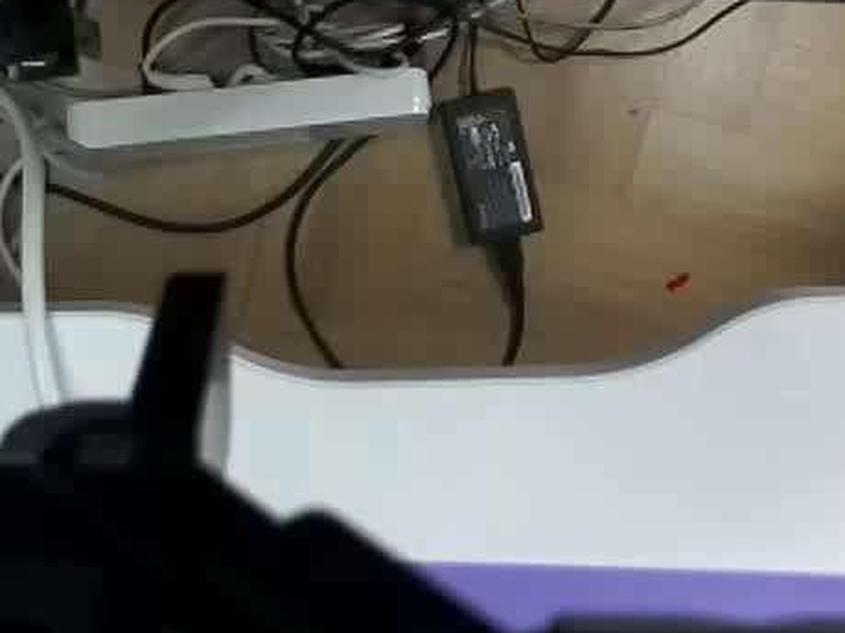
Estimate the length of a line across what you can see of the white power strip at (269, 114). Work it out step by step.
Actual size ≈ 30.5 cm
Edges: (69, 134), (432, 98)
Apparent size = √((432 − 69)² + (134 − 98)²) = 365 px
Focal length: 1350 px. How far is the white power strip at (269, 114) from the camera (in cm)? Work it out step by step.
Distance = focal length × actual size ÷ apparent size = 1350 × 30.5 ÷ 365 = 112.8 cm
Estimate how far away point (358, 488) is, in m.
0.523
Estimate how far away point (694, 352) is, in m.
0.531
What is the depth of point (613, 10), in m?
1.220
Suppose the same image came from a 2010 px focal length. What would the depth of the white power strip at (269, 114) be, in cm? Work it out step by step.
Distance = focal length × actual size ÷ apparent size = 2010 × 30.5 ÷ 365 = 168.0 cm
